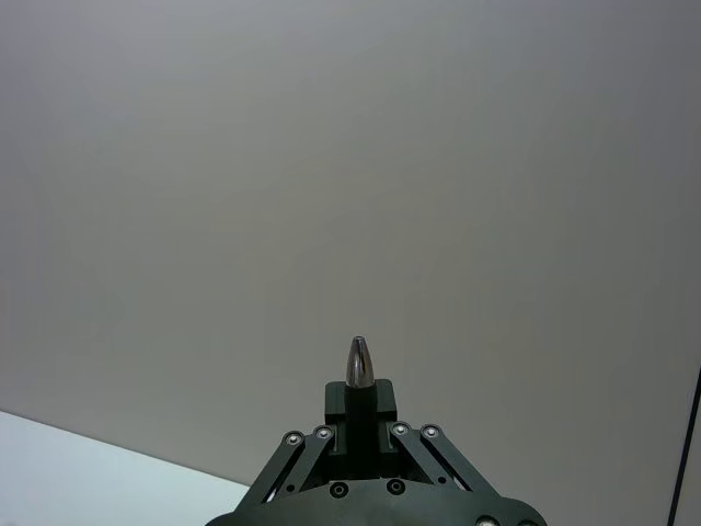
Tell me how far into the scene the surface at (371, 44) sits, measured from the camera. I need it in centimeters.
36.5
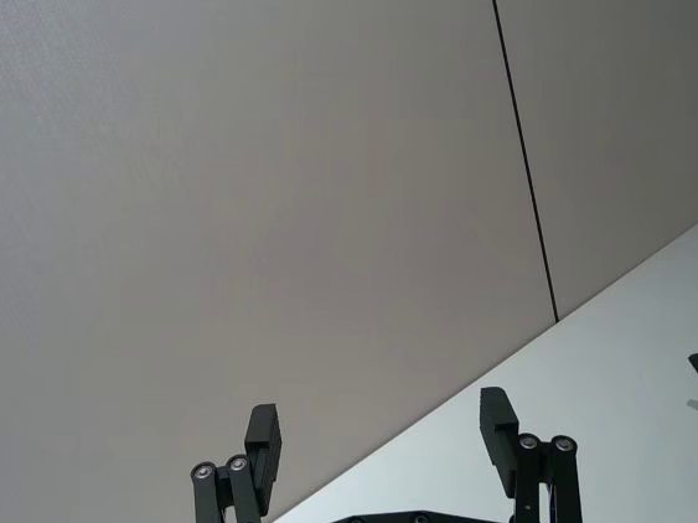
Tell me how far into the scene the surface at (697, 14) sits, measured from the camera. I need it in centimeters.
54.7
